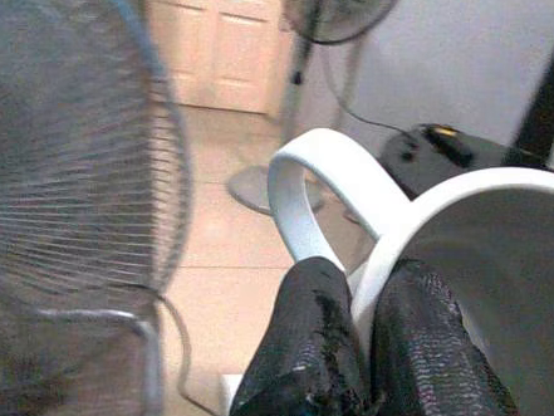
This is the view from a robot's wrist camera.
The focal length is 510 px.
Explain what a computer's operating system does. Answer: An operating system manages the computer's hardware and lets other programs run on it.
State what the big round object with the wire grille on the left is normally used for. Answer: It is a fan, normally used to move air and cool people or a room.
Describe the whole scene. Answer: Two black textured gripper fingers are at the side of a white mug, seen from above in a room with a pale tiled floor. A large fan with a wire grille fills the left side, and another fan on a stand is in the background. Behind them are a light-coloured panelled door, a grey wall and a dark surface with some small items on it.
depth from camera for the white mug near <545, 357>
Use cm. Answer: 12.4 cm
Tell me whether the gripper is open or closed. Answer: The gripper looks closed, with its two black fingers pinched around the side of the mug.
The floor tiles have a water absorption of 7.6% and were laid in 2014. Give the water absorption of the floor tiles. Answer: 7.6%
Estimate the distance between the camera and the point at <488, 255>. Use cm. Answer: 11.9 cm
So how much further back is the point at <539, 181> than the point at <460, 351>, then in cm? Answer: 3.0 cm
